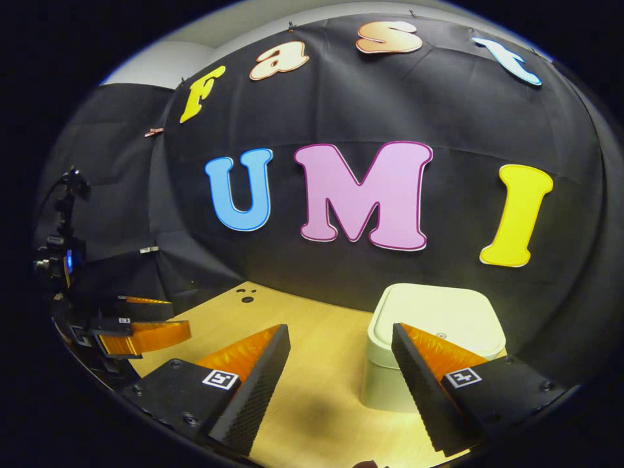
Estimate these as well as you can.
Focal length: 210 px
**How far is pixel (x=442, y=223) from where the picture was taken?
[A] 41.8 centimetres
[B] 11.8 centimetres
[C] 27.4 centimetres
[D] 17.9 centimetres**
A

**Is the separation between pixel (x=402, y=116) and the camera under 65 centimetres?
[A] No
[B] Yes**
B

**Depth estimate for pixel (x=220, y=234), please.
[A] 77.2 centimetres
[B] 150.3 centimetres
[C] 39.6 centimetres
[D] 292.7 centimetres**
A

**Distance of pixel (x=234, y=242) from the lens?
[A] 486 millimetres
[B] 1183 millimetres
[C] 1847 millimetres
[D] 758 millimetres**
D

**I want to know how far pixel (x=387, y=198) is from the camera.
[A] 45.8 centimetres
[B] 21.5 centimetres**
A

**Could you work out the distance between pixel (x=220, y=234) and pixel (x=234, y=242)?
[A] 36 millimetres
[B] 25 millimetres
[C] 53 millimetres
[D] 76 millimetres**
D

